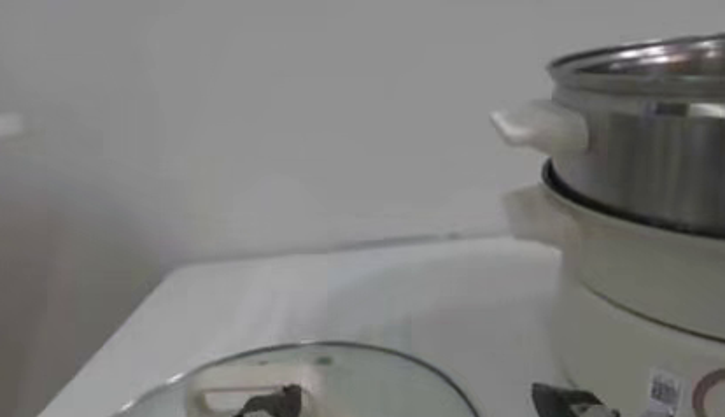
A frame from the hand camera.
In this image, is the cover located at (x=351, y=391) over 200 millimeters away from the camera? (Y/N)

Y.

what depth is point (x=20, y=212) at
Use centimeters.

74.3 centimeters.

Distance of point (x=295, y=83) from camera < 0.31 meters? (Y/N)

N.

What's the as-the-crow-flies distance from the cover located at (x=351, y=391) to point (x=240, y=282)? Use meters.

0.272 meters.

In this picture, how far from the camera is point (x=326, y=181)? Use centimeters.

70.0 centimeters.

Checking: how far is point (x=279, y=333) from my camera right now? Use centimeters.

53.4 centimeters.

